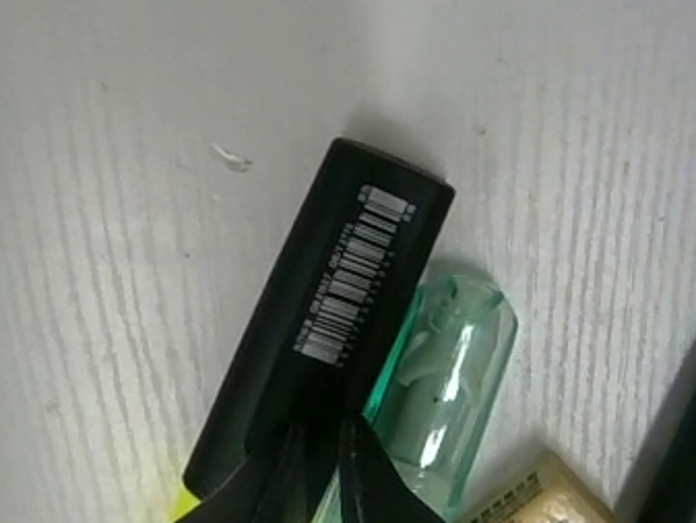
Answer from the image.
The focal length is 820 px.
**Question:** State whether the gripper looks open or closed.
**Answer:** The gripper looks closed or nearly closed, with its dark fingertips close together at the bottom of the view.

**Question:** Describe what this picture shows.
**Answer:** A black object with a printed barcode lies beside a translucent green plastic item on a pale, grained surface, with a tan object and dark gripper tips at the bottom edge.

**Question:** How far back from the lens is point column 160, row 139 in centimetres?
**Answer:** 15.2

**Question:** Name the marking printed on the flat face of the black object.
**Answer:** A white barcode

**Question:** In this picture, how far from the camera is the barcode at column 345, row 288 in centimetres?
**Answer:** 14.1

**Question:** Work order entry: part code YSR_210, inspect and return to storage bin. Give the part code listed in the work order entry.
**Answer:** The part code listed is YSR_210.

